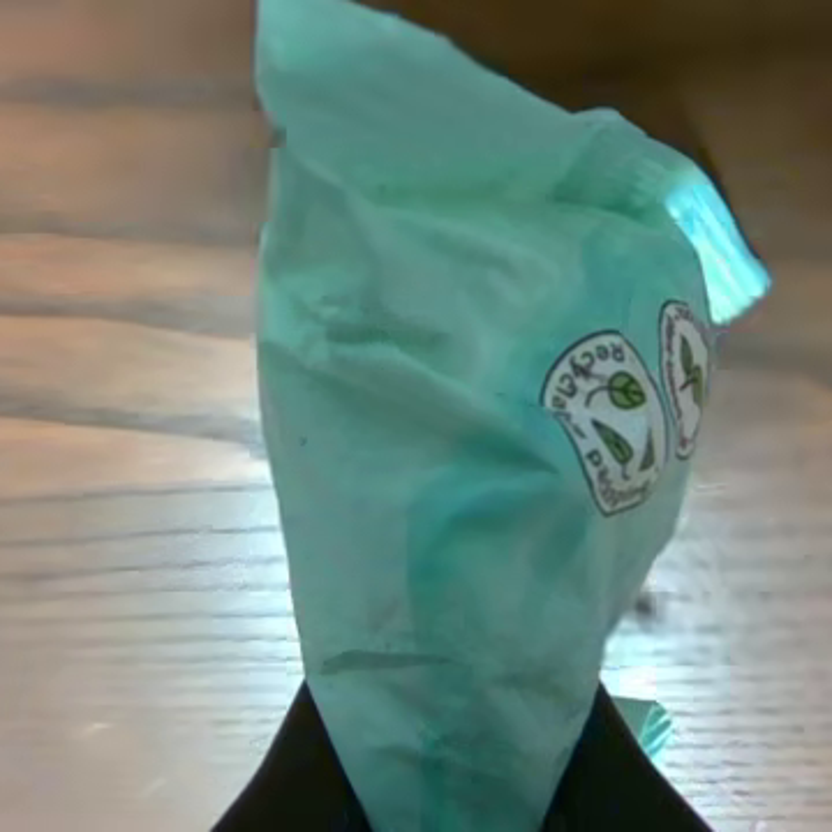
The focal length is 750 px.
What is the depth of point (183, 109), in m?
0.099
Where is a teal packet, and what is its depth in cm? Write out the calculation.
Location: (509, 266)
Opposite edges: (264, 417), (701, 413)
Span in pixels = sqrt((701 - 264)**2 + (417 - 413)**2) = 437 px
True span ~ 4.7 cm
Distance from the camera = focal length * true span / span in pixels = 750 * 4.7 / 437 = 8.1 cm
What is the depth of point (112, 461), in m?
0.122
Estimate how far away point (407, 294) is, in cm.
7.3
